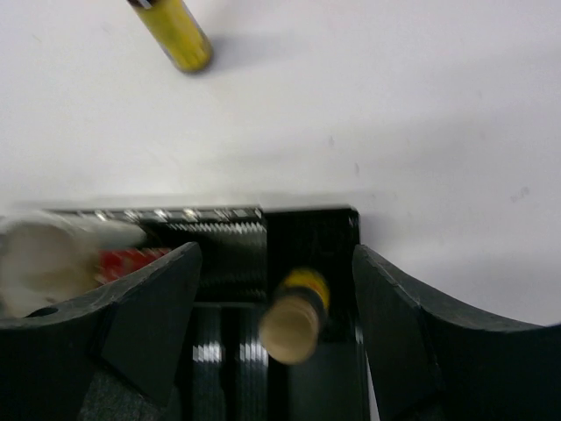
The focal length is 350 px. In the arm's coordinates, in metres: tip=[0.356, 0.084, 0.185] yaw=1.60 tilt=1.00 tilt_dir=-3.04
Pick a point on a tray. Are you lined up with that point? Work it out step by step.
Tray: at (311, 230)
Spot straight below the gripper: (306, 250)
Error right in the image ≈ 0.005 m
Error up in the image ≈ 0.019 m
Image right, in the arm's axes = (cos(yaw), sin(yaw)) = (cos(1.60), sin(1.60)) = (-0.029, 1.000)
Image up, in the arm's axes = (-sin(yaw), cos(yaw)) = (-1.000, -0.029)
Move = error right × image right + error up × image up = 0.005 × (-0.029, 1.000) + 0.019 × (-1.000, -0.029) = (-0.019, 0.004) m
Target = tip + move = (0.356, 0.084) + (-0.019, 0.004) = (0.337, 0.088) m
Length of the move = √((-0.019)² + 0.004²) = 0.019 m
Lined up (within 0.02 m)? 0.019 < 0.02, so yes
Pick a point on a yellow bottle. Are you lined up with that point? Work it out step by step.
Yellow bottle: at (296, 311)
Spot straight below the gripper: (306, 250)
Error right in the image ≈ 0.006 m (measured in the arm's xy plane; from this camera angle, the point appears left of the landing spot)
Error up in the image ≈ -0.030 m
Image right, in the arm's axes = (cos(yaw), sin(yaw)) = (cos(1.60), sin(1.60)) = (-0.029, 1.000)
Image up, in the arm's axes = (-sin(yaw), cos(yaw)) = (-1.000, -0.029)
Move = error right × image right + error up × image up = 0.006 × (-0.029, 1.000) + (-0.030) × (-1.000, -0.029) = (0.030, 0.007) m
Target = tip + move = (0.356, 0.084) + (0.030, 0.007) = (0.386, 0.091) m
Length of the move = √(0.030² + 0.007²) = 0.031 m
Lined up (within 0.02 m)? 0.031 ≥ 0.02, so no
